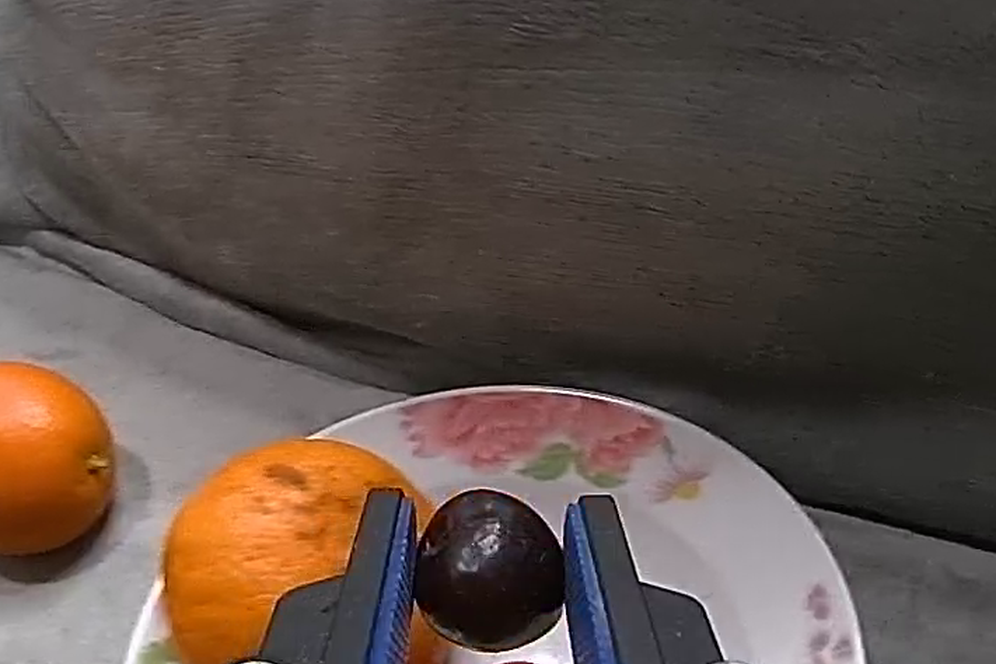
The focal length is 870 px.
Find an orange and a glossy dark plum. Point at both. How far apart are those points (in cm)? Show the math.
Orange: pixel (10, 450), depth: about 23.0 cm
Glossy dark plum: pixel (492, 569), depth: about 11.4 cm
Gap in the image plane: about 14.3 cm
Depth gap = 23.0 - 11.4 = 11.6 cm
Straight-line distance = sqrt(gap in the image plane^2 + depth gap^2) = sqrt(14.3^2 + 11.6^2) = 18.4 cm
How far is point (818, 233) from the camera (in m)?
0.188
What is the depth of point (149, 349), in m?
0.339
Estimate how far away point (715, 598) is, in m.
0.205
